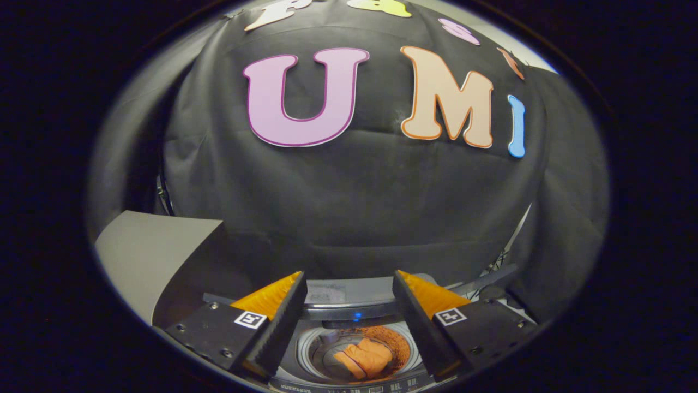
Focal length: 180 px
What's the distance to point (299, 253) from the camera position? Approx. 0.452 metres.
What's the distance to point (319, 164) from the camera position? Approx. 0.347 metres.
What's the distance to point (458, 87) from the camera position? Approx. 0.253 metres.
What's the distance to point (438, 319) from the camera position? Approx. 0.064 metres.
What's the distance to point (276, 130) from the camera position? Approx. 0.308 metres.
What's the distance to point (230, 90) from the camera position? Approx. 0.247 metres.
